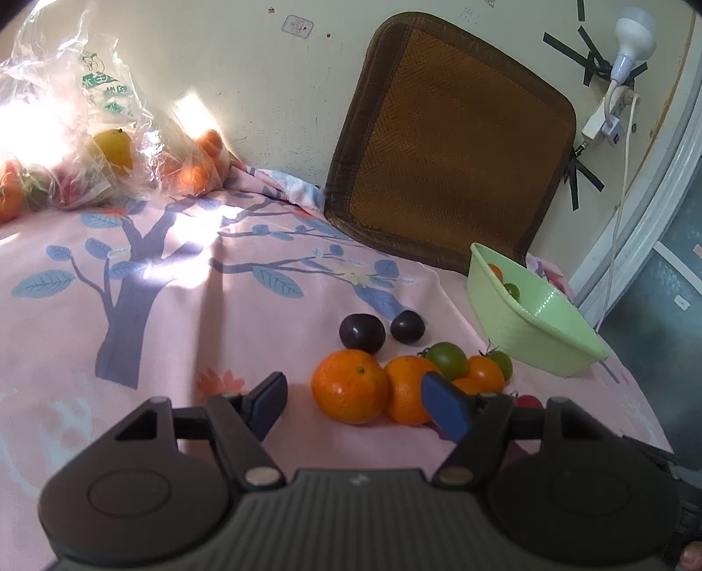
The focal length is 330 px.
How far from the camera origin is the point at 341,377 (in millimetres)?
148

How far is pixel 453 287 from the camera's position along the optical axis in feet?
1.198

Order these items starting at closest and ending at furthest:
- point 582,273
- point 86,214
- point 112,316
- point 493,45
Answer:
1. point 112,316
2. point 86,214
3. point 493,45
4. point 582,273

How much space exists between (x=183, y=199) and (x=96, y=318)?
174mm

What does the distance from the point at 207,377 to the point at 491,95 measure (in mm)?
460

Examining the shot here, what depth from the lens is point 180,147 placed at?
254 mm

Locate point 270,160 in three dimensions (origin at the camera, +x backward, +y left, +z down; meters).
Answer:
(-0.380, 0.113, -0.181)

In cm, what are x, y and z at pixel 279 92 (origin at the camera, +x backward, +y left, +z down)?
(-32.5, 9.5, -24.9)

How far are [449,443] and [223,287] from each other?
17.3 centimetres

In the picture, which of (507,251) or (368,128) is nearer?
(368,128)

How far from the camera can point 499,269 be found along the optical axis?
1.244 feet

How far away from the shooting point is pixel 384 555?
39mm

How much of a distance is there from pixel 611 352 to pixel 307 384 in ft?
1.941

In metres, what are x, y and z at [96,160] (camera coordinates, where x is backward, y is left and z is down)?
(-0.194, 0.227, -0.123)

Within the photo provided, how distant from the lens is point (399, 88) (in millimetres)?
341

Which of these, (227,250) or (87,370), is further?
(227,250)

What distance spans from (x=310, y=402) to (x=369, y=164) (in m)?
0.334

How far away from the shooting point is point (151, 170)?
0.215 m

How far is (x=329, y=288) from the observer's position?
25.3cm

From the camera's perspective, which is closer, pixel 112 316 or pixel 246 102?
pixel 112 316

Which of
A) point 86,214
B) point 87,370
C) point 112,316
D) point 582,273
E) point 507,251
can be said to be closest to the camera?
point 87,370

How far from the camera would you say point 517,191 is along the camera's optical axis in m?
0.463

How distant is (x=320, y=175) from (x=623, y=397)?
0.546 metres
